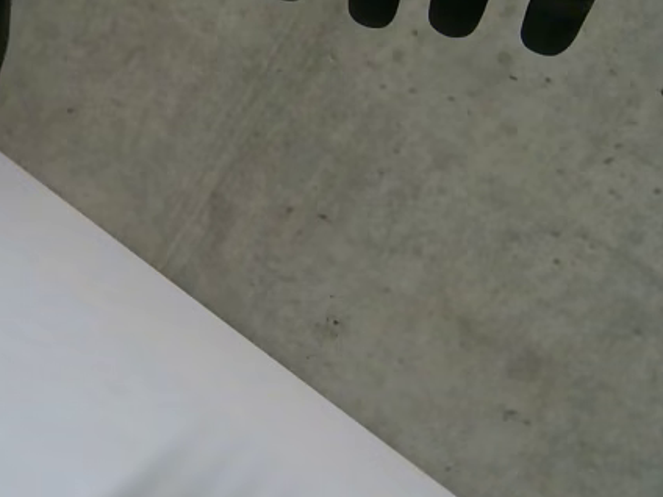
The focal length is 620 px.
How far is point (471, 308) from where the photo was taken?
65.9cm

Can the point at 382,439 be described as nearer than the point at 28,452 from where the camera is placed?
No

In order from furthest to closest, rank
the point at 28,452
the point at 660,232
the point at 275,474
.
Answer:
the point at 660,232 → the point at 275,474 → the point at 28,452

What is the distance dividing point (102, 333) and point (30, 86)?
41.1 centimetres

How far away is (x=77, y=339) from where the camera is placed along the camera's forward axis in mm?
488

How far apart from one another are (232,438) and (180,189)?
0.327m

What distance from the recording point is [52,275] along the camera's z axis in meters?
0.555

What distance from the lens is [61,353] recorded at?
458mm

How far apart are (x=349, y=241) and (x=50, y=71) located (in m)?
0.437

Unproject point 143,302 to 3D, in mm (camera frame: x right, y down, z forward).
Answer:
(-196, 56, 625)

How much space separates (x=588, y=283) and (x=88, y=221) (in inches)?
22.27

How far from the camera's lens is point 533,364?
2.136 feet

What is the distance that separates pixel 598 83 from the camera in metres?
0.617

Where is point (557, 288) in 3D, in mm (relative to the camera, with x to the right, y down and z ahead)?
(223, 39, 640)

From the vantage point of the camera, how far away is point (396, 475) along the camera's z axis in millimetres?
631

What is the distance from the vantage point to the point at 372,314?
682mm

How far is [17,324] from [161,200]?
0.298 meters

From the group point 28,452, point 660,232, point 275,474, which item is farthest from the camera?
point 660,232

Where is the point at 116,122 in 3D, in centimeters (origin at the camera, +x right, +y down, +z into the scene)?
(-26.3, -15.4, 72.9)

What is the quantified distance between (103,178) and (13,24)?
0.795ft

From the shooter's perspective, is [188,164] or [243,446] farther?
[188,164]

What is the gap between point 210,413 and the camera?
0.515m
